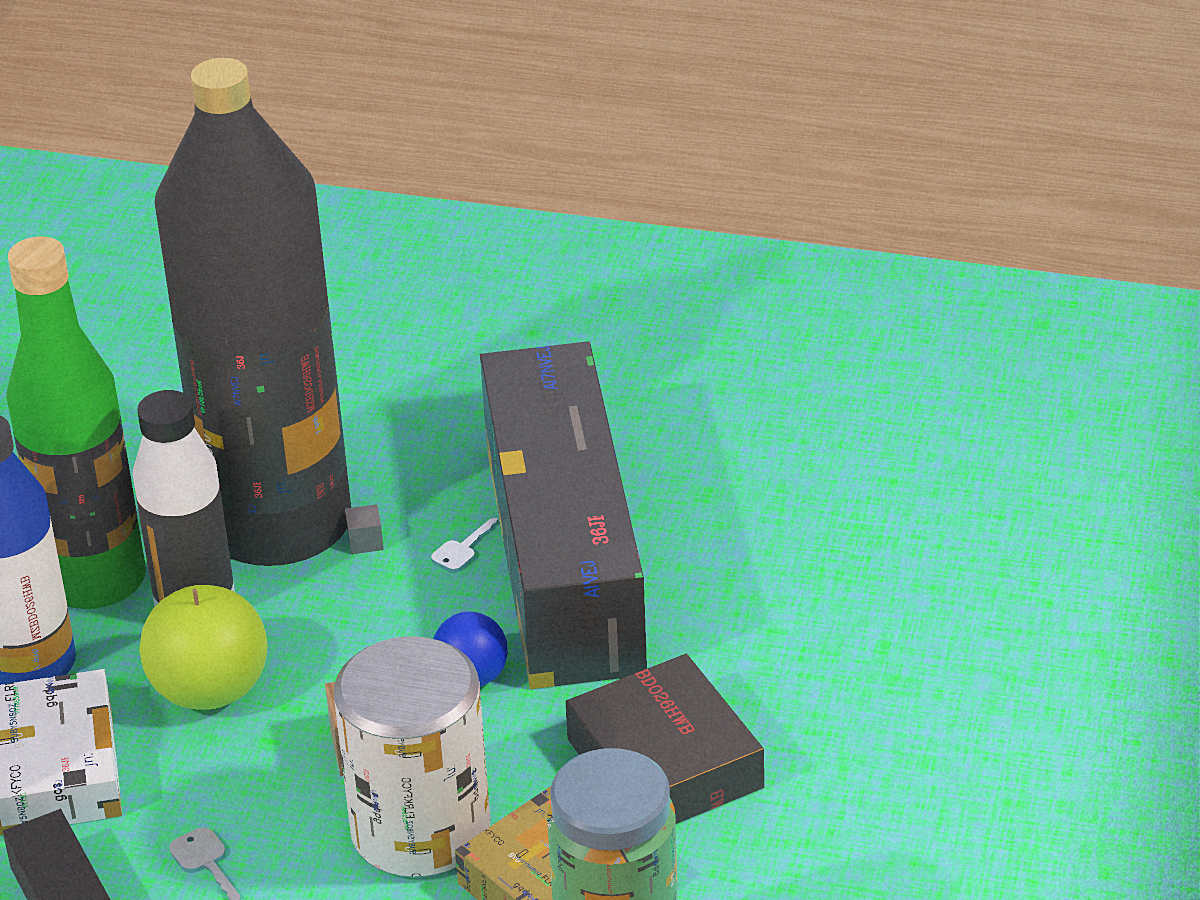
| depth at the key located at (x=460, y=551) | 1.86 m |
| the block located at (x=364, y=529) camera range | 1.86 m |
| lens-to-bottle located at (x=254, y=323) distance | 1.75 m |
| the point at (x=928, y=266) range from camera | 2.06 m |
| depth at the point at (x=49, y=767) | 1.70 m |
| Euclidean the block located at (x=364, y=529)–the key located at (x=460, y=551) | 0.06 m |
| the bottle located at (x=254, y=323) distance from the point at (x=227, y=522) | 0.15 m |
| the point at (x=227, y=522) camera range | 1.85 m |
